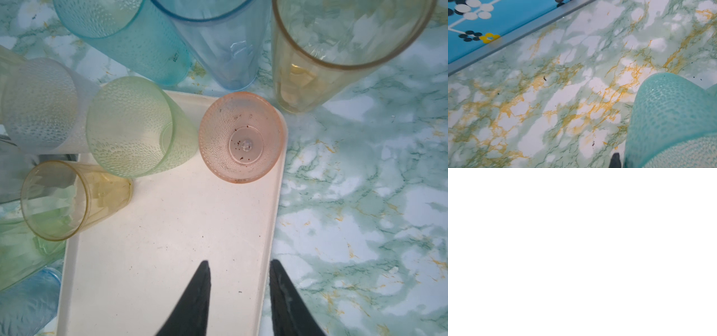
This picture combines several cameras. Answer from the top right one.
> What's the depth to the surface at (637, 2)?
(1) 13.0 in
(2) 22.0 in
1
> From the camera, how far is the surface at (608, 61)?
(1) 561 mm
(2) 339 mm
2
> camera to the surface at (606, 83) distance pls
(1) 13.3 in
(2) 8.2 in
1
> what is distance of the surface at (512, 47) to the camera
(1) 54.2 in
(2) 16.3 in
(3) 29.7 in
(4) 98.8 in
2
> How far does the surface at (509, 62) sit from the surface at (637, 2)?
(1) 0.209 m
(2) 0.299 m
2
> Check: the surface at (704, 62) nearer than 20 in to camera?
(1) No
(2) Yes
2
